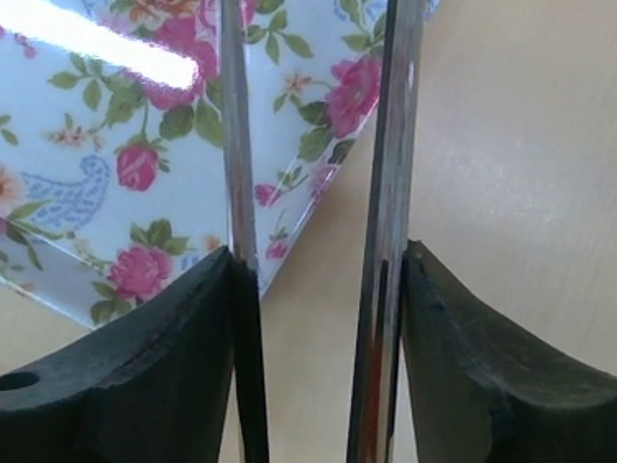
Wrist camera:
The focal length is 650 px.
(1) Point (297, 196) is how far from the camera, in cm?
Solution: Looking through the camera, point (297, 196) is about 18 cm away.
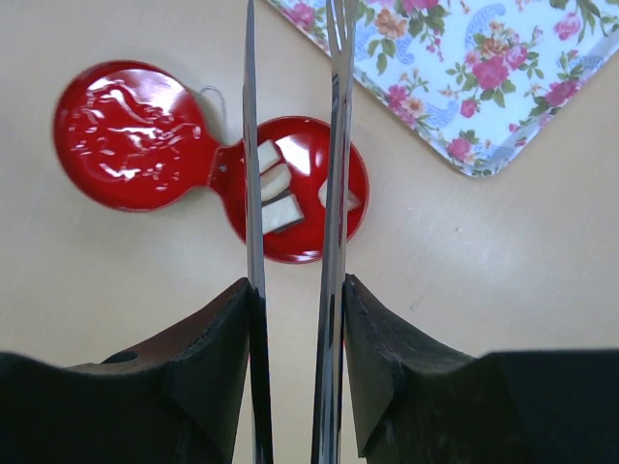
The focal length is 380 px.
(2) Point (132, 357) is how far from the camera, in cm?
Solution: Looking through the camera, point (132, 357) is about 7 cm away.
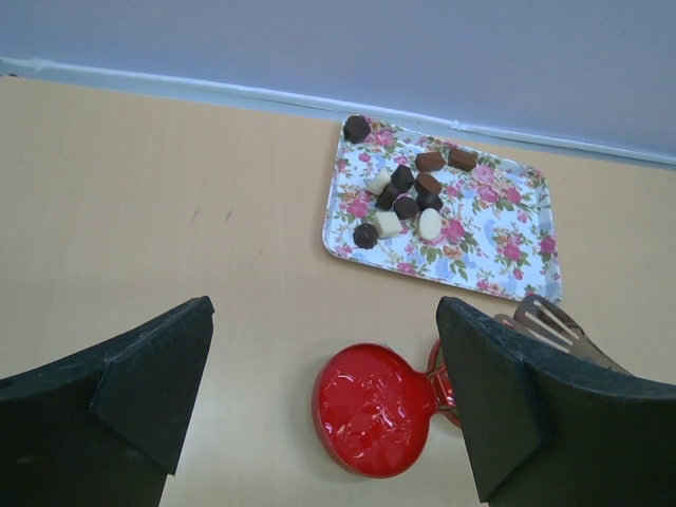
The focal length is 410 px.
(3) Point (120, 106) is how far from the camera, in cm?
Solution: Looking through the camera, point (120, 106) is about 46 cm away.
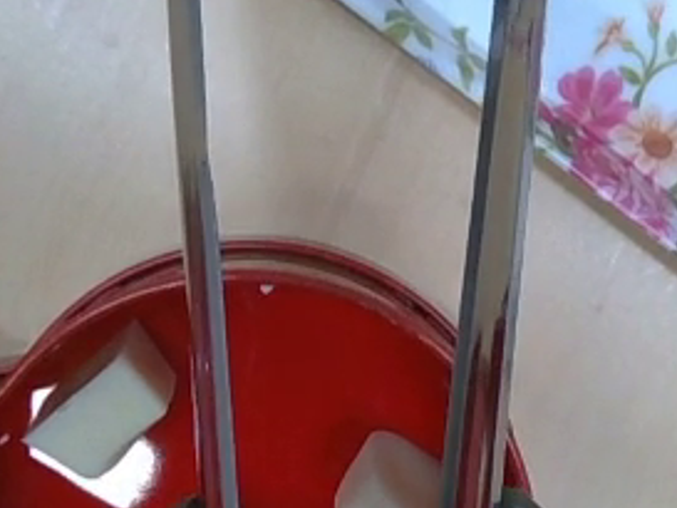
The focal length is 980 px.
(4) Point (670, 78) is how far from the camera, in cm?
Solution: Looking through the camera, point (670, 78) is about 20 cm away.
